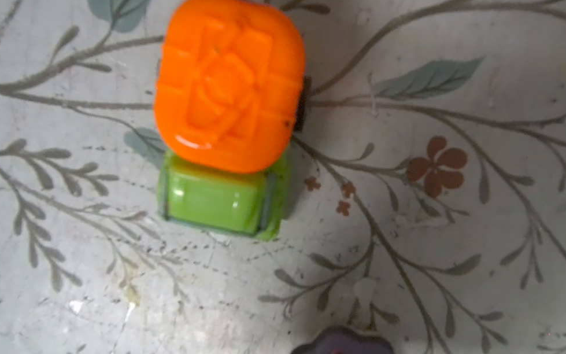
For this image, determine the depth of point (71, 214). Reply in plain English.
From the viewpoint of this photo, point (71, 214) is 116 millimeters away.
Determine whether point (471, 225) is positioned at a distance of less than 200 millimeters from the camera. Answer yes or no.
yes
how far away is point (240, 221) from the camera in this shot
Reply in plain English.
Point (240, 221) has a depth from the camera of 81 millimeters.
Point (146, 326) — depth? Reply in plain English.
From the viewpoint of this photo, point (146, 326) is 120 millimeters away.
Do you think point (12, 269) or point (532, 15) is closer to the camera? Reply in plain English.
Comparing point (12, 269) and point (532, 15), the smaller distance from the camera belongs to point (532, 15).
